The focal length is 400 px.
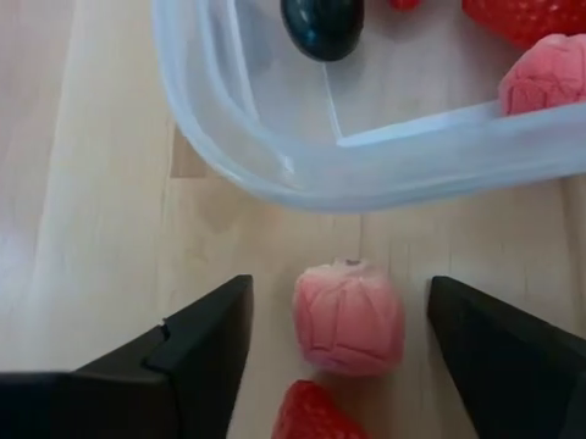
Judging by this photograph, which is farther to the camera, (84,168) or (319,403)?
(84,168)

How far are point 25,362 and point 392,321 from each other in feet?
0.370

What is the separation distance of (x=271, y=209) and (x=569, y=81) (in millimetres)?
83

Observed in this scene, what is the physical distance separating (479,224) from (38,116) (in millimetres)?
152

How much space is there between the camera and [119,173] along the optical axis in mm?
133

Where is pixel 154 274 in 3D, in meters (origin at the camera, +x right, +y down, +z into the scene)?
(-0.042, 0.017, 0.122)

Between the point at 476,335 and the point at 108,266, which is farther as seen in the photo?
the point at 108,266

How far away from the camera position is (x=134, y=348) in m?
0.066

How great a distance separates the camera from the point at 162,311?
0.392 feet

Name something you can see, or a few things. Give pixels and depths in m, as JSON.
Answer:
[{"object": "strawberry", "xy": [310, 412], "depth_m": 0.098}, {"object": "pink berry", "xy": [349, 318], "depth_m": 0.093}]

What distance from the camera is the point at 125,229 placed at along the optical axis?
0.128m

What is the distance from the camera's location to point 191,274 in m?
0.120

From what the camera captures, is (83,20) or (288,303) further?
(83,20)

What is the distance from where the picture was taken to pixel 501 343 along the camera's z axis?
7.3 centimetres

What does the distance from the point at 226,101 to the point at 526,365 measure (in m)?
0.104

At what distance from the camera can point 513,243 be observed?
106 millimetres

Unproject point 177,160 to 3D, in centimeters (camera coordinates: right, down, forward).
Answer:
(-3.7, -1.9, 13.0)

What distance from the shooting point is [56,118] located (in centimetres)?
14.2
